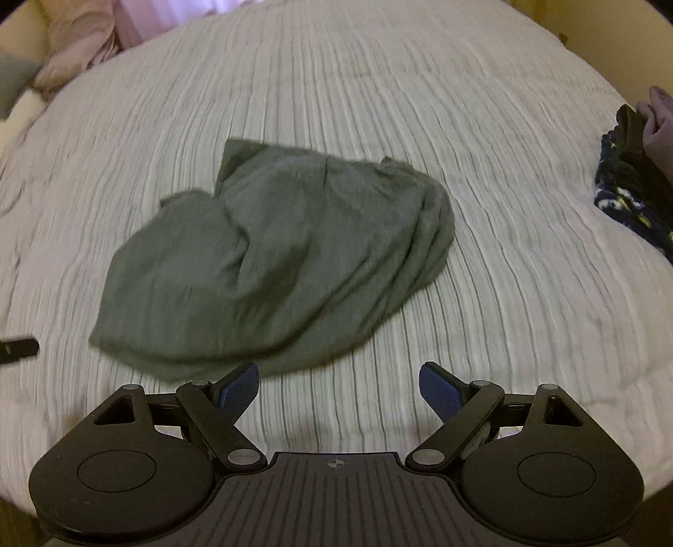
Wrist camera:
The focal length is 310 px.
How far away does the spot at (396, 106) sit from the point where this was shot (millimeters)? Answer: 377mm
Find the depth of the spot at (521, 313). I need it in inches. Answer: 9.8in
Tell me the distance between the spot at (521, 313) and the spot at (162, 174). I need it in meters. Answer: 0.465m
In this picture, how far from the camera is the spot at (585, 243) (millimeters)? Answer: 273mm
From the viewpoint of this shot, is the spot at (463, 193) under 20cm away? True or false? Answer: false
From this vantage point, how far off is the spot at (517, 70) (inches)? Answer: 16.2in
